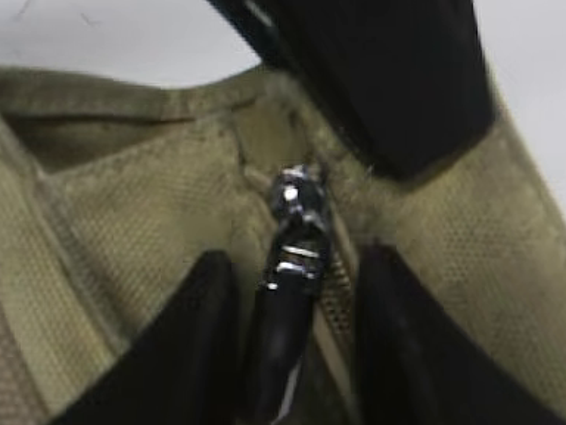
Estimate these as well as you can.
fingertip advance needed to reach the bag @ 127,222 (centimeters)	1.8
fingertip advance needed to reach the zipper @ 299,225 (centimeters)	1.5
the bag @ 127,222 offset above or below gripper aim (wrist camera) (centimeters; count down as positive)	-0.9
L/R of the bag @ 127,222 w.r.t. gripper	left
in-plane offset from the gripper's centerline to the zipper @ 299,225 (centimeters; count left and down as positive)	(-0.1, -0.9)
